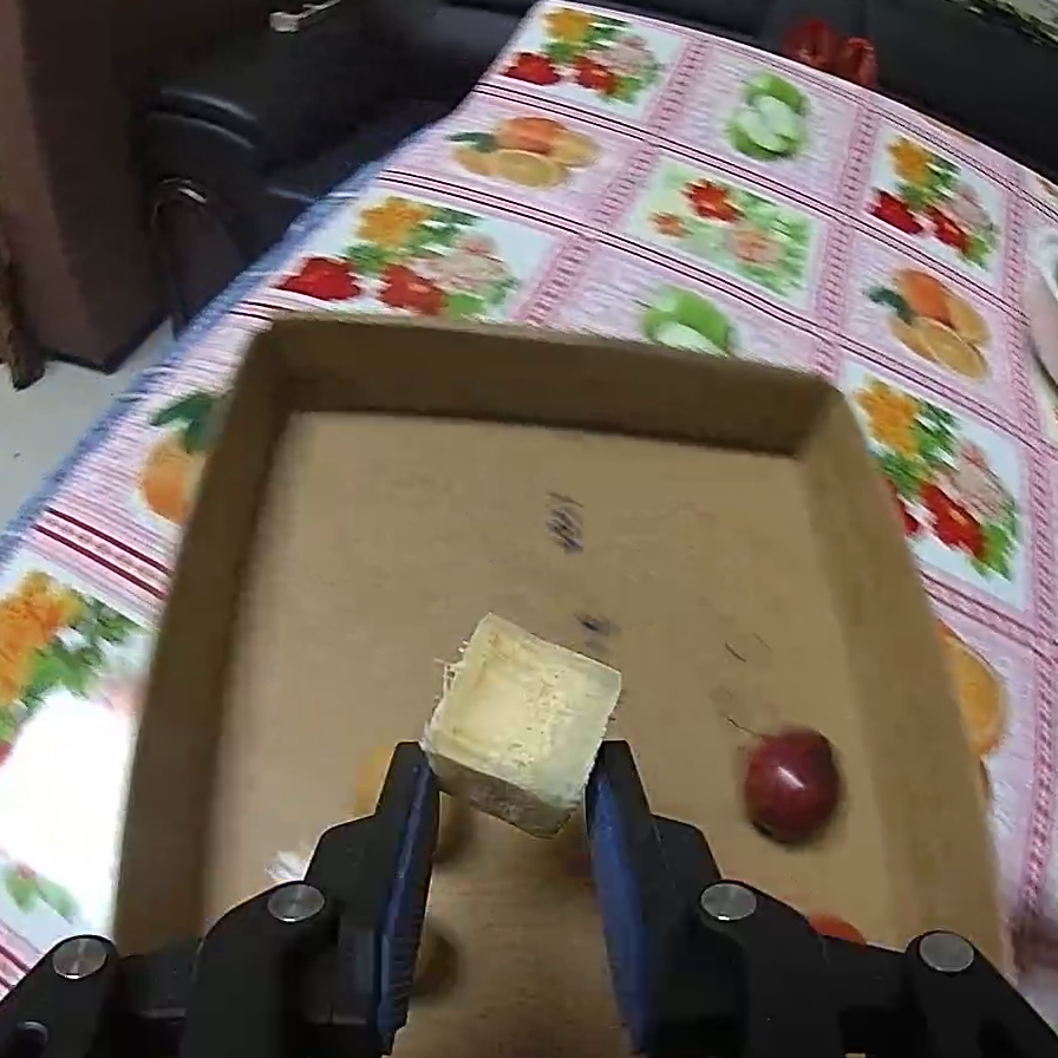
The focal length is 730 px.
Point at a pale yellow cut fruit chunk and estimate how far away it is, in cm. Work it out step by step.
Position in the image: (526, 726)
Opposite edges: (440, 691), (593, 761)
Size in the image = √((593 − 440)² + (761 − 691)²) = 168 px
Real size ≈ 2.5 cm
Distance = focal length × real size ÷ size in the image = 730 × 2.5 ÷ 168 = 10.9 cm
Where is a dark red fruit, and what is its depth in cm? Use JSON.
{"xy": [791, 785], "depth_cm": 17.0}
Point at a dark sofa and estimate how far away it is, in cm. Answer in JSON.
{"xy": [783, 4], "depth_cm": 95.1}
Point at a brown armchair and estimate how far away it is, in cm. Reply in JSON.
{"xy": [98, 110], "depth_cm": 87.7}
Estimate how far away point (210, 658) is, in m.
0.182
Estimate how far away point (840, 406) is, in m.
0.236
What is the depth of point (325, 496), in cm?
22.5
